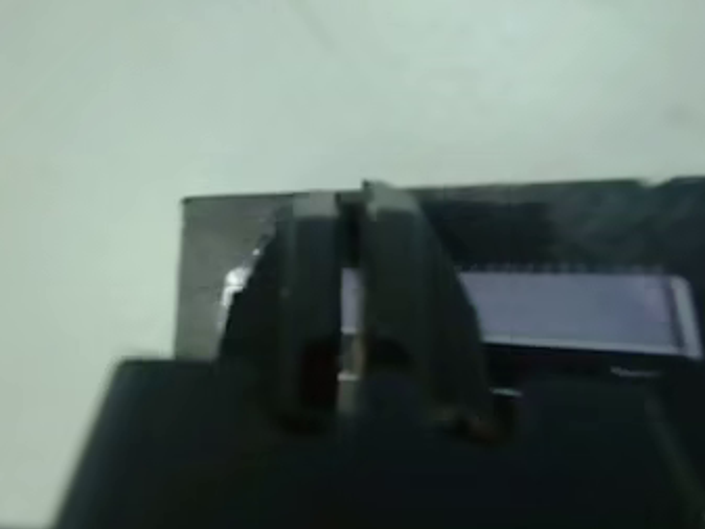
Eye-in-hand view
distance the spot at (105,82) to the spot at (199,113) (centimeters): 3.8
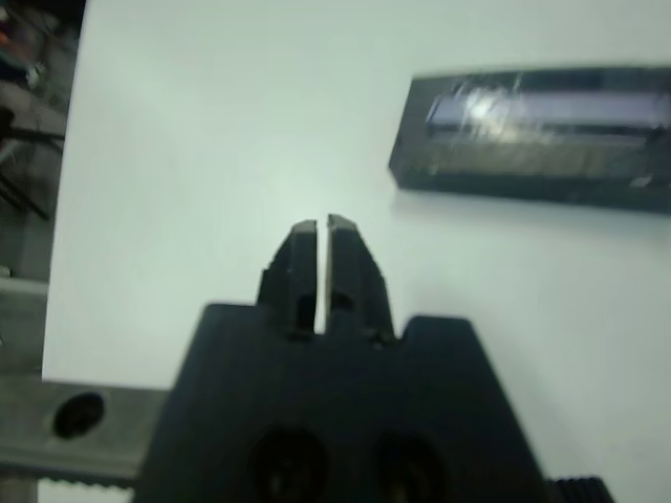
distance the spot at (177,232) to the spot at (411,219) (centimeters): 17.8
